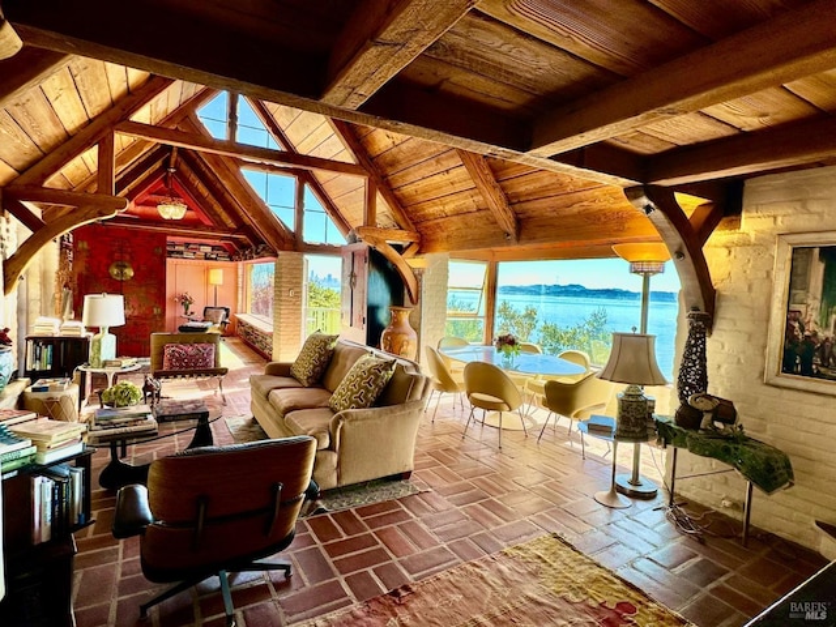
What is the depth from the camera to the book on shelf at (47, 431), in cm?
191.8
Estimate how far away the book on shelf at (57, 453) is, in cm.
190.2
